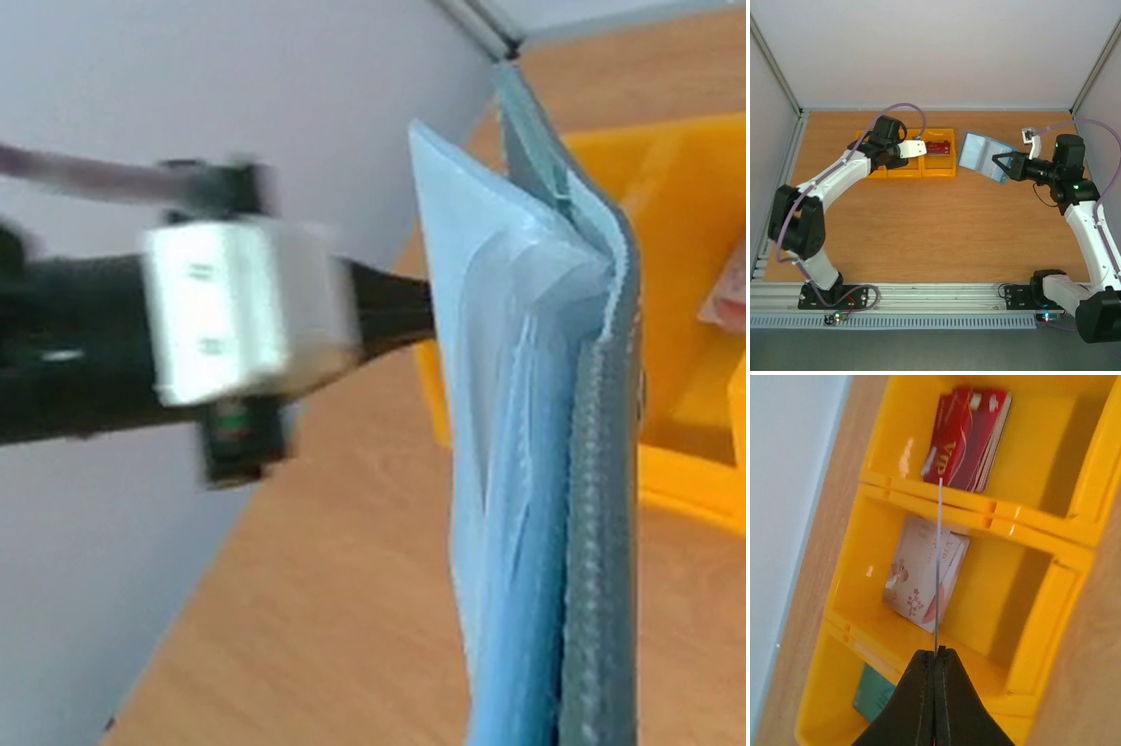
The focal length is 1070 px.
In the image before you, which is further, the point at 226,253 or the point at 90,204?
the point at 90,204

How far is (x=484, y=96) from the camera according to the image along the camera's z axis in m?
0.963

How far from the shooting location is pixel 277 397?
33.3 centimetres

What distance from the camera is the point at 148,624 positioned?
88.1 cm

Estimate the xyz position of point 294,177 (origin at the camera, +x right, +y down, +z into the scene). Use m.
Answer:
(-0.060, -0.156, 0.890)

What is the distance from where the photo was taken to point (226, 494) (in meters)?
0.898

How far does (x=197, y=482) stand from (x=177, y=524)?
38 mm

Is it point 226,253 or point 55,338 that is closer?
point 226,253

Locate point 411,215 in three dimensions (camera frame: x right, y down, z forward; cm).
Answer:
(3.5, -13.6, 94.3)

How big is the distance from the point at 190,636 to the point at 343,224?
0.357m

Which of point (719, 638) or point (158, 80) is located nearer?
point (719, 638)

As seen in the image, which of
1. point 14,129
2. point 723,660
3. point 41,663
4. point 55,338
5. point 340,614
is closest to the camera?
point 55,338

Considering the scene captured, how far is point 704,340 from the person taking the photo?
0.518 metres

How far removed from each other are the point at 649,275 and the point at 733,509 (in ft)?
0.449

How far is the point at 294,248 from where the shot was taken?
29.0cm

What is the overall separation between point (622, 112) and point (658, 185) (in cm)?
23.8

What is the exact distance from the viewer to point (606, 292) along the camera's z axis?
9.1 cm

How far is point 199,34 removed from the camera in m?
0.842

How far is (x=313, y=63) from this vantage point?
2.903 feet

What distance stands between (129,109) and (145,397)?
52.6cm

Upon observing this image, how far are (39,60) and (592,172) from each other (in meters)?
0.424

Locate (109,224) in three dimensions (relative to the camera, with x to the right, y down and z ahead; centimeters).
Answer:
(-18.9, -10.8, 82.7)

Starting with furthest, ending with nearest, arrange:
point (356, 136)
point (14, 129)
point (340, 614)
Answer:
point (356, 136)
point (14, 129)
point (340, 614)
